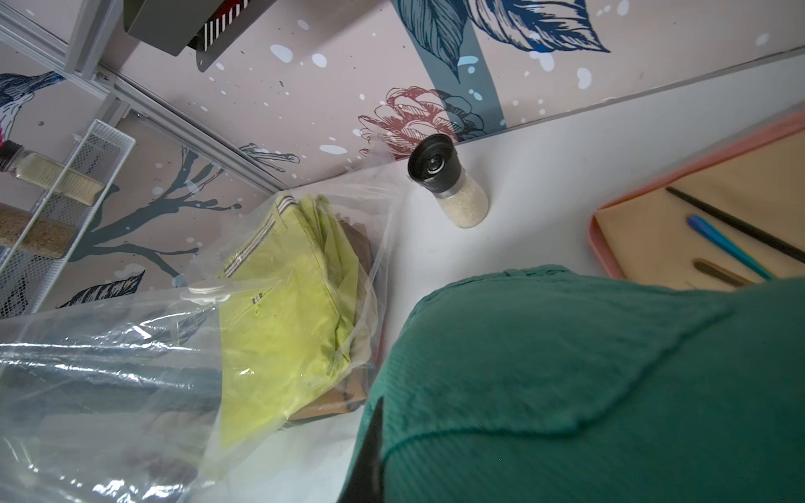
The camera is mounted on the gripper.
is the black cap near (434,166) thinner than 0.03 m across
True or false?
false
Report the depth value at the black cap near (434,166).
0.342 m
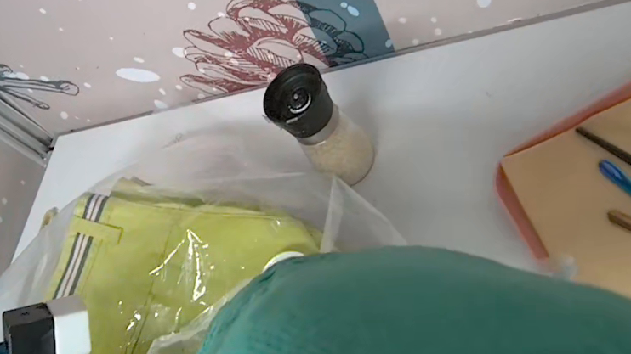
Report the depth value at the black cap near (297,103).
0.536 m
